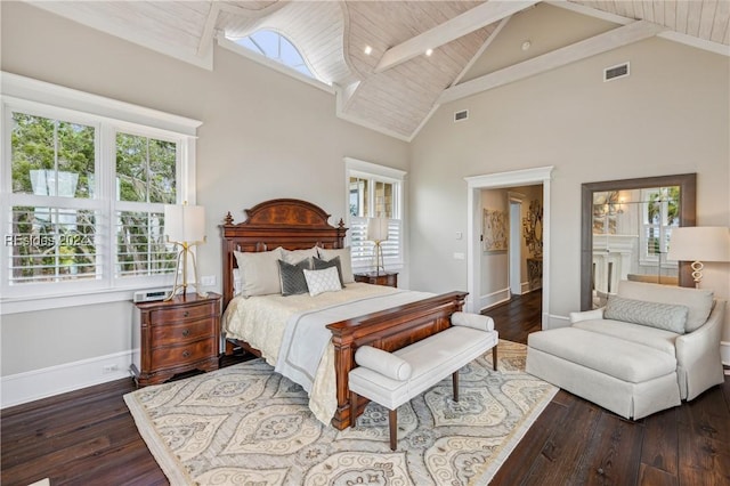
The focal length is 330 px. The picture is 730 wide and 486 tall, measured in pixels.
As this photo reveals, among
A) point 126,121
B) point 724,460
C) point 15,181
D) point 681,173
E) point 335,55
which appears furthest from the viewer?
point 335,55

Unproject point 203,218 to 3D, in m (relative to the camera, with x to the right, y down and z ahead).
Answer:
(-1.66, -0.25, 3.43)

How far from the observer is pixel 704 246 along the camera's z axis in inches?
131

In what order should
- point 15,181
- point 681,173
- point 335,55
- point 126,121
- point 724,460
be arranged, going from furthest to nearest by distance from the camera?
1. point 335,55
2. point 681,173
3. point 126,121
4. point 15,181
5. point 724,460

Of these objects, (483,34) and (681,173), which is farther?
(483,34)

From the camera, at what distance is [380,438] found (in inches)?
92.4

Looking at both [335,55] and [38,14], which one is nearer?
[38,14]

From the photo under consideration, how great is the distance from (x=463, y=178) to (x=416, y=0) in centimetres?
272

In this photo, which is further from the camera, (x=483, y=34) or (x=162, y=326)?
(x=483, y=34)

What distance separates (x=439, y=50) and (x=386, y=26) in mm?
1136

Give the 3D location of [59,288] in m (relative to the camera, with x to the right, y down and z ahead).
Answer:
(-2.75, 0.41, 3.00)

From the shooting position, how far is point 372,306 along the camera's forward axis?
324 centimetres

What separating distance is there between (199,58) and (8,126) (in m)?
1.86

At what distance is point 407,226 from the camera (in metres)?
6.64

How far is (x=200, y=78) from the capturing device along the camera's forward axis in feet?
12.6

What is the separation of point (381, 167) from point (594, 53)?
338cm

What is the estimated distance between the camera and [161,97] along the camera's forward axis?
3562mm

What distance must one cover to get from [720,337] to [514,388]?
6.79 feet

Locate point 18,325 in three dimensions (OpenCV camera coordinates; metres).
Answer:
(-2.94, 0.70, 2.83)

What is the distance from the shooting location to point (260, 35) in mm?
4508

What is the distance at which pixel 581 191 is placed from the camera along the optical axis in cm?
464

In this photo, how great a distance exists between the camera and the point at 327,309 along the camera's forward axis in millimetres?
3096

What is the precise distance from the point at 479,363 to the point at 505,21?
17.4 ft
